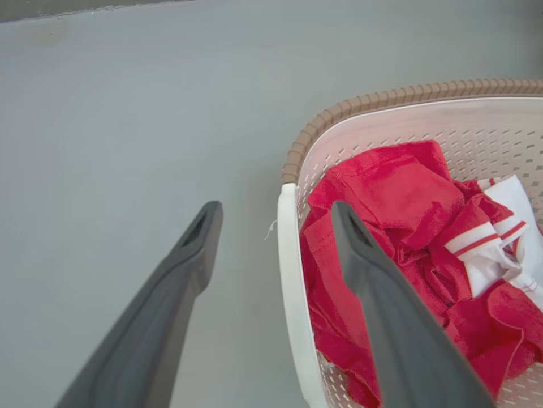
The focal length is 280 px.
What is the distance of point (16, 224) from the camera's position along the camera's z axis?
0.929ft

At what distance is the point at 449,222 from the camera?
0.665ft

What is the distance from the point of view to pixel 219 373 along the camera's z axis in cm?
25.1

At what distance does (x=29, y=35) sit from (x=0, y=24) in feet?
0.21

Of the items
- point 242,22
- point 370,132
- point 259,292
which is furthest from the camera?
point 242,22

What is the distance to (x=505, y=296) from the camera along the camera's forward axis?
197 mm

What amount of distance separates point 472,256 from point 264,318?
17.9 centimetres

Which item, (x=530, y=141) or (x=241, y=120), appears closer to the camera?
(x=530, y=141)

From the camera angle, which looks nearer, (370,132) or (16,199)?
(370,132)

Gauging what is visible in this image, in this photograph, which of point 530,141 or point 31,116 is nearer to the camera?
point 530,141

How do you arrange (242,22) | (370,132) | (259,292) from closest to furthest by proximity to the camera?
(370,132) < (259,292) < (242,22)

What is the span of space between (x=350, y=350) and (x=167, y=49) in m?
0.40

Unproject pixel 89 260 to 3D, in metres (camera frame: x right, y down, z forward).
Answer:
(-0.184, 0.058, 0.275)

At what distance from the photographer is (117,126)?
32.3cm

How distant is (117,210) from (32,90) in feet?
0.70

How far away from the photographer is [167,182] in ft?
1.00

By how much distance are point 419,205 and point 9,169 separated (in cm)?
42.3

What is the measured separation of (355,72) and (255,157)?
0.18 metres

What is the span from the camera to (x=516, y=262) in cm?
19.9

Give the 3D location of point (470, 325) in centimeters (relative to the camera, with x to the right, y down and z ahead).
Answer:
(14.9, 9.1, 20.7)

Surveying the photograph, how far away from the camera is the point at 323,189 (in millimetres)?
207

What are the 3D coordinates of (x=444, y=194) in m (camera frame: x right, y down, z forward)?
(0.126, -0.007, 0.201)

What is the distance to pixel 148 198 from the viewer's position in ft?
0.97
